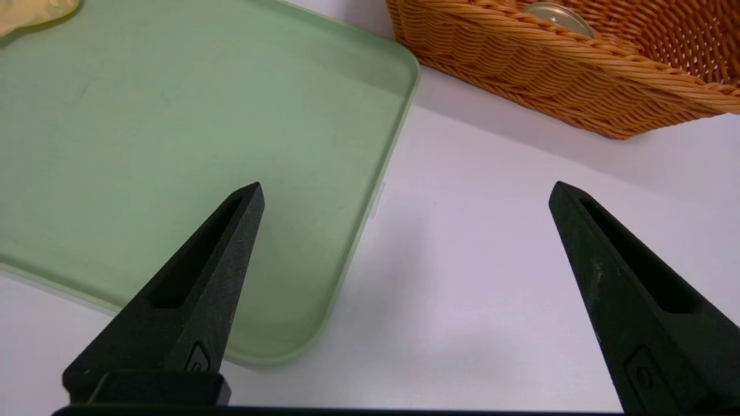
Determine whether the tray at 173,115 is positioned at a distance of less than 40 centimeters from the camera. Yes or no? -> Yes
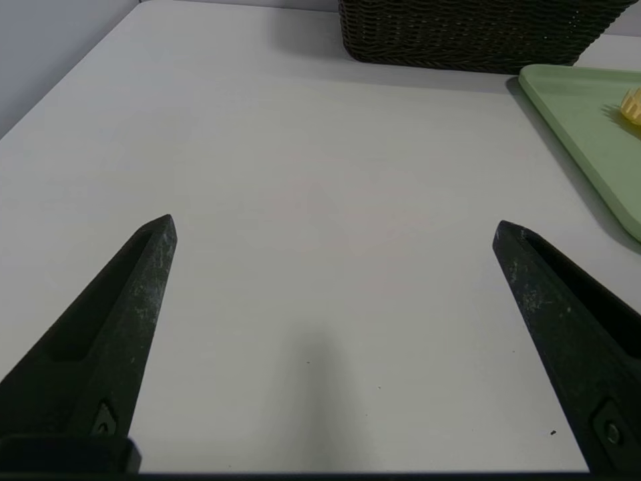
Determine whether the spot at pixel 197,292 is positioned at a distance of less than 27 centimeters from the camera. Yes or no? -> Yes
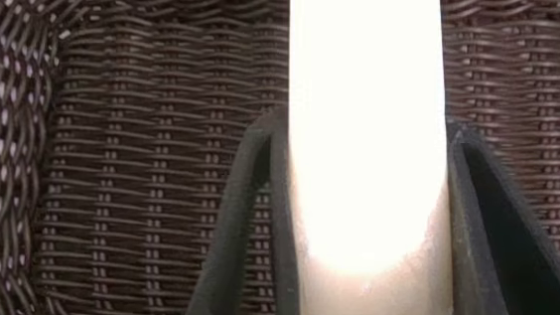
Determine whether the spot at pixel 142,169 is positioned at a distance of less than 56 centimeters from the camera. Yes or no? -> Yes
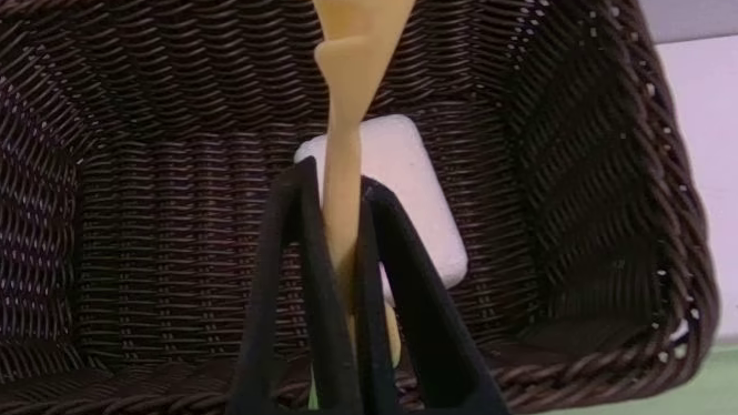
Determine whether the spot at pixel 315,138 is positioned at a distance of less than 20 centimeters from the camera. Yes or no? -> No
